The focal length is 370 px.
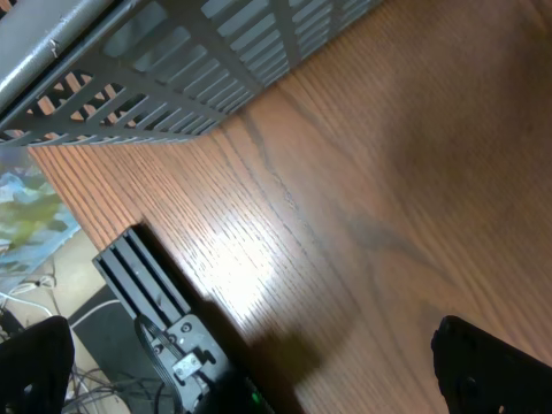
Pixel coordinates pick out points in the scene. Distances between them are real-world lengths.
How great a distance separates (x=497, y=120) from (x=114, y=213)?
1.213 ft

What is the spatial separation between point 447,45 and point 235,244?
25.8 centimetres

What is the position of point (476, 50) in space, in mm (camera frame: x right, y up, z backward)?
(168, 132, -326)

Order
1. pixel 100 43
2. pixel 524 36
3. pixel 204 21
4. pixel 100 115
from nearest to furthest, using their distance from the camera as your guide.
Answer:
1. pixel 100 43
2. pixel 204 21
3. pixel 100 115
4. pixel 524 36

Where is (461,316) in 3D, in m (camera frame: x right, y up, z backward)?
(0.163, -0.097, -0.340)

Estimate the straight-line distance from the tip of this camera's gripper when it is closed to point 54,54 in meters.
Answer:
0.094

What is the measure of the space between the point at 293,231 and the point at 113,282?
7.46 inches

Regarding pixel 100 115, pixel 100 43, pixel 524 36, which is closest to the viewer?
pixel 100 43

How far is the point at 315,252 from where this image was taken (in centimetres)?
35.5

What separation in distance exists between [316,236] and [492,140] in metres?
0.169

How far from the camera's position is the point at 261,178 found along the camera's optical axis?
35.9 cm

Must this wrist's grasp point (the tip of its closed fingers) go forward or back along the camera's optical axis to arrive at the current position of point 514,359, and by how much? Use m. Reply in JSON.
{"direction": "back", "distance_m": 0.022}

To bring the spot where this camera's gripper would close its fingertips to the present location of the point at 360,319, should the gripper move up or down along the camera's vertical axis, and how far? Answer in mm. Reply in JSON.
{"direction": "down", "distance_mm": 70}

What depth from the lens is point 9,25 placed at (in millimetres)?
98

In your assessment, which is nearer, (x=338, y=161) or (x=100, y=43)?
(x=100, y=43)

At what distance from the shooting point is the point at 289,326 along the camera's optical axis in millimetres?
363

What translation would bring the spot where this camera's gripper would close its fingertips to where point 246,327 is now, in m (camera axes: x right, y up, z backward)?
(-0.022, -0.085, -0.274)

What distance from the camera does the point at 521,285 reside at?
0.331 m

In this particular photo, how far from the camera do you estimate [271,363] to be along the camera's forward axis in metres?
0.367

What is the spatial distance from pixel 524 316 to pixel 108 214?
402mm

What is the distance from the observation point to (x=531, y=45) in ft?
1.049

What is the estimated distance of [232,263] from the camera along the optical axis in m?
0.367

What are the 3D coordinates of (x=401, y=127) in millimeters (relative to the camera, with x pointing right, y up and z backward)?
(110, 71, -338)

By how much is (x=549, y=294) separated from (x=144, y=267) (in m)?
0.361

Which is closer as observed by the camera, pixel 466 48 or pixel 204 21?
pixel 204 21

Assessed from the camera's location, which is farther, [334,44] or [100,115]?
[334,44]

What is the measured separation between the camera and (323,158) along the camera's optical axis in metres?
0.350
